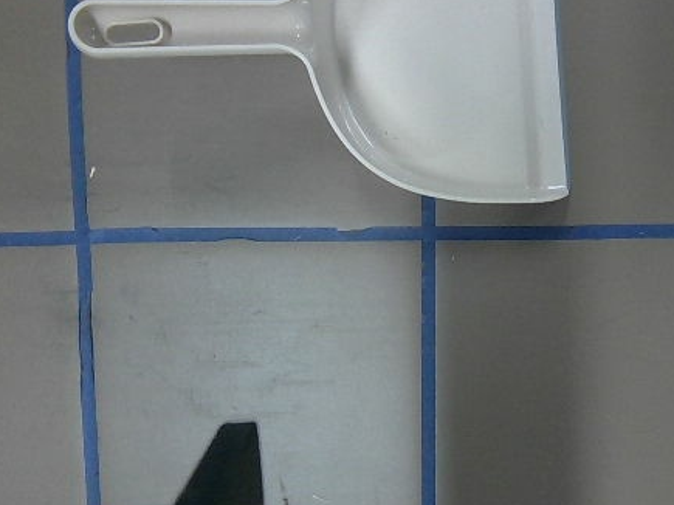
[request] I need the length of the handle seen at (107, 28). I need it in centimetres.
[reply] 13.7 centimetres.
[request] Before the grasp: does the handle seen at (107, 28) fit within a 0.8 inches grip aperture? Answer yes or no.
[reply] No.
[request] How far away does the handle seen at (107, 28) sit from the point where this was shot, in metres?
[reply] 0.425 metres.
